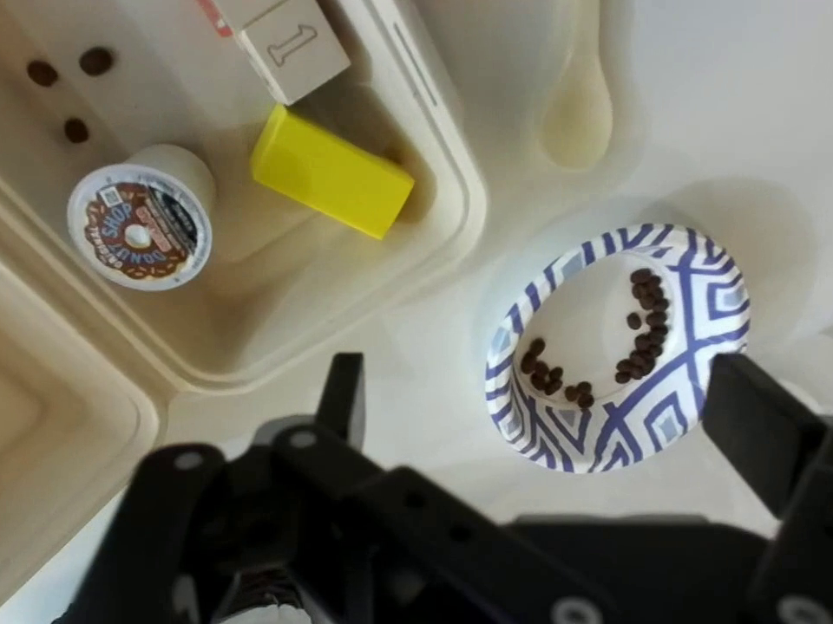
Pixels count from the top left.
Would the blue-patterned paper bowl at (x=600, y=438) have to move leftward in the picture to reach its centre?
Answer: yes
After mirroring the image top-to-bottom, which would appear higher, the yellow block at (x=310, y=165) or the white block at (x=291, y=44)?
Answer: the yellow block
